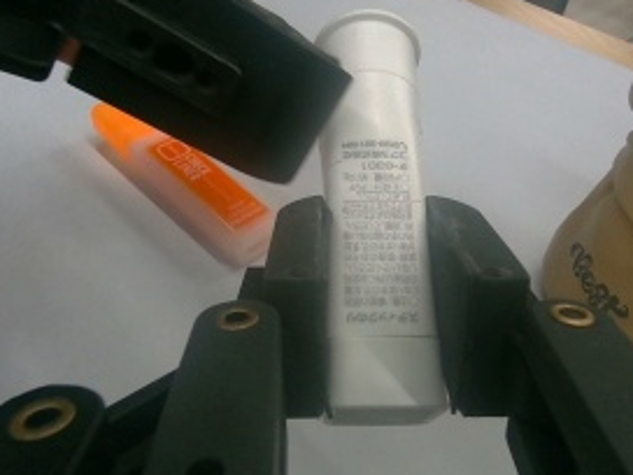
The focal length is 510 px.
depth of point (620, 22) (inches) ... 88.1
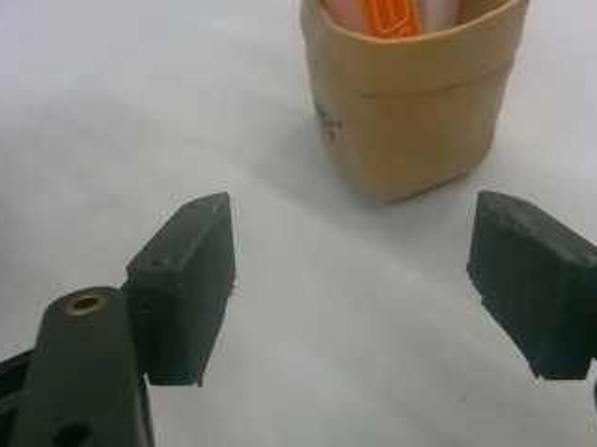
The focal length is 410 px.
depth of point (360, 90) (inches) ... 4.8
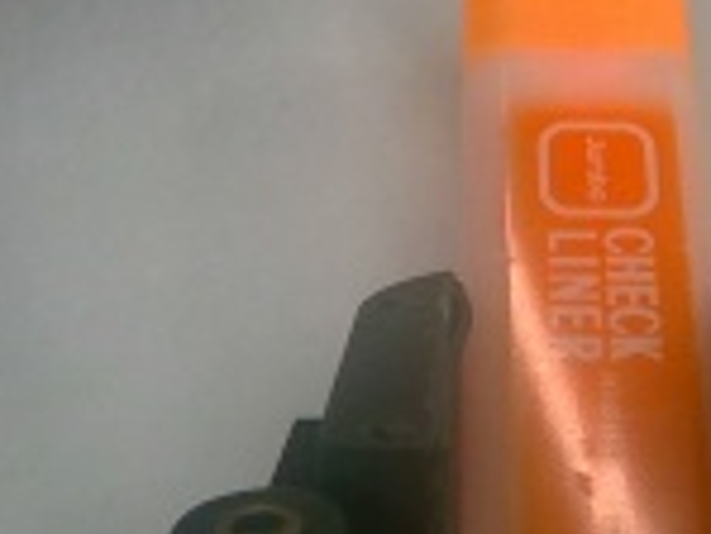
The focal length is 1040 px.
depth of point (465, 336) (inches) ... 3.5
